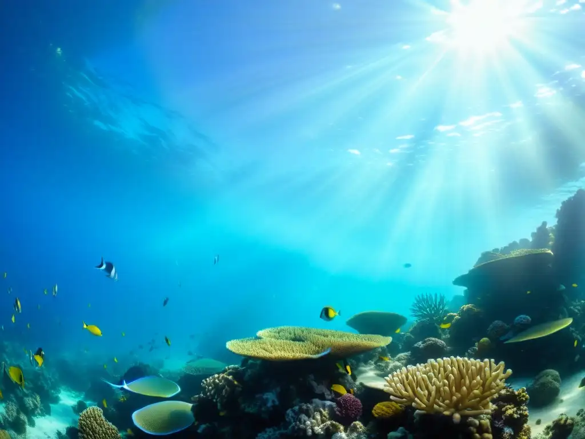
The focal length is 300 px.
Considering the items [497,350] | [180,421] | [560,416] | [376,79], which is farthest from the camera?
[376,79]

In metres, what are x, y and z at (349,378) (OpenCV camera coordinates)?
(1.07, 2.98, 5.59)

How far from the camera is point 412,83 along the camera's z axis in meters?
19.0

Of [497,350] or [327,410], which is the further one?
[497,350]

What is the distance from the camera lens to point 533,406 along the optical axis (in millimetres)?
5426

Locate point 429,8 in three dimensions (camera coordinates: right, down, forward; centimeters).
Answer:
(643, -988, 1394)

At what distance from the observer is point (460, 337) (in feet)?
27.7

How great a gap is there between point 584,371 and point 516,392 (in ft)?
11.6

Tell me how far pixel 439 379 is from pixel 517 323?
5110 millimetres

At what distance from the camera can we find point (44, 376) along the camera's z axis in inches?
658

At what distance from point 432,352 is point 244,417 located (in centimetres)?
449

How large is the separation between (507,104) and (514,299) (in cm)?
1543

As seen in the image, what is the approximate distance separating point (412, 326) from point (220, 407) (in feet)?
27.3

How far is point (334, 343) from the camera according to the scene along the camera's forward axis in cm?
517

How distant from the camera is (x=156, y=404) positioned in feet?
18.5

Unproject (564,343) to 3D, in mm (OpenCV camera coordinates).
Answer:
(6032, 2746, 6609)

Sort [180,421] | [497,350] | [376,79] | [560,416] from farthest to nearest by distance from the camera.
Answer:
[376,79], [497,350], [180,421], [560,416]

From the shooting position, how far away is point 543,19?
13523 mm

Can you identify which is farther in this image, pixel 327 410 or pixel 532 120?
pixel 532 120

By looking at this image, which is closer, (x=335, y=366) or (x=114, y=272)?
(x=335, y=366)

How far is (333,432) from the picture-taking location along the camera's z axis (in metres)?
4.30

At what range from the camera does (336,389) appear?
5.02m

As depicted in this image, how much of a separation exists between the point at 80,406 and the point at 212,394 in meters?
13.4
